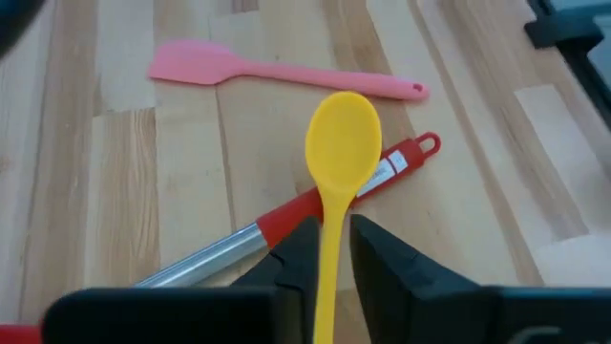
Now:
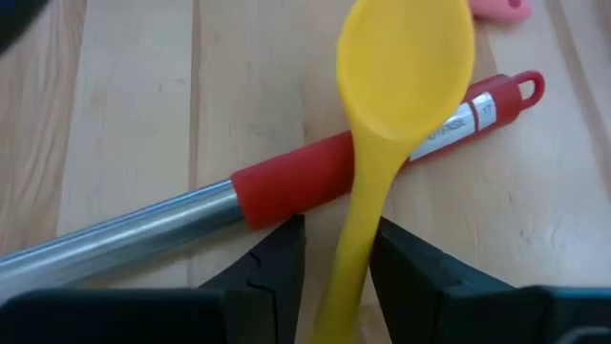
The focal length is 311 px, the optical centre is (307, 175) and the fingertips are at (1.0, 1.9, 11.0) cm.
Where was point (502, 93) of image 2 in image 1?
[408, 149]
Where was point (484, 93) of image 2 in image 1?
[395, 151]
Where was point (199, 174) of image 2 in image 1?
[236, 222]
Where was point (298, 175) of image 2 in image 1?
[294, 216]
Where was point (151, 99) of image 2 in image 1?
[202, 181]
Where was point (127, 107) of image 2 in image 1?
[189, 188]
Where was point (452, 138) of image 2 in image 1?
[381, 180]
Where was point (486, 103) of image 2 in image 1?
[398, 157]
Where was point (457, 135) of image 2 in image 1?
[384, 178]
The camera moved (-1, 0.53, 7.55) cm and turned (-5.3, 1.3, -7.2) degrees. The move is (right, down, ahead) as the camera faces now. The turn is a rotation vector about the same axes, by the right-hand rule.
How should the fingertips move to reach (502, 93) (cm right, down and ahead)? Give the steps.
Match in image 1: (408, 149)
Lens distortion: small
With the camera's turn undone = (408, 149) rotated by (5.3, -1.3, 7.2) degrees = (406, 133)
Shift in x = 406 - 502 = -96 px
Pixels from centre = 406 - 307 = 99 px
Depth = (focal length * move right - pixels from centre * move ahead) / shift = (311 * (-1) - 99 * 7.55) / (-96) = (-311 - 747.45) / (-96) = -1058.45 / (-96) = 11.0 cm
Right of the camera = (x - centre x) * depth / focal length = (502 - 307) * 11.0 / 311 = 6.9 cm
Down from the camera = (y - centre y) * depth / focal length = (93 - 175) * 11.0 / 311 = -2.9 cm
From the fingertips = (right, down, depth) - fingertips = (6.9, -2.9, 11.0) - (1.0, 1.9, 11.0) = (5.9, -4.8, 0.0) cm
Would the fingertips close on that exact spot? no
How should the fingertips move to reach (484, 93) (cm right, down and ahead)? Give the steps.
Match in image 1: (395, 151)
Lens distortion: small
With the camera's turn undone = (395, 151) rotated by (5.3, -1.3, 7.2) degrees = (392, 133)
Shift in x = 392 - 484 = -92 px
Pixels from centre = 392 - 307 = 85 px
Depth = (focal length * move right - pixels from centre * move ahead) / shift = (311 * (-1) - 85 * 7.55) / (-92) = (-311 - 641.75) / (-92) = -952.75 / (-92) = 10.4 cm
Right of the camera = (x - centre x) * depth / focal length = (484 - 307) * 10.4 / 311 = 5.9 cm
Down from the camera = (y - centre y) * depth / focal length = (93 - 175) * 10.4 / 311 = -2.7 cm
From the fingertips = (right, down, depth) - fingertips = (5.9, -2.7, 10.4) - (1.0, 1.9, 11.0) = (4.9, -4.6, -0.6) cm
Would the fingertips close on that exact spot? no
